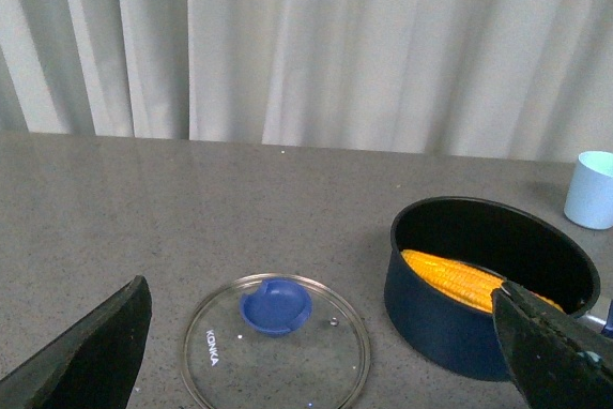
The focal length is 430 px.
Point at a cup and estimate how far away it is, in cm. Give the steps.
Position in the image: (594, 197)
Edge pixels: (592, 151), (592, 228)
Span in pixels = 228 - 151 = 77 px
Real span ≈ 10.2 cm
Distance from the camera = focal length * real span / span in pixels = 430 * 10.2 / 77 = 57.0 cm
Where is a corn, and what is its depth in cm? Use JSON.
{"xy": [470, 286], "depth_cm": 36.8}
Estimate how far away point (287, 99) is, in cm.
69.5
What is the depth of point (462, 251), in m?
0.469
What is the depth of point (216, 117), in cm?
71.8
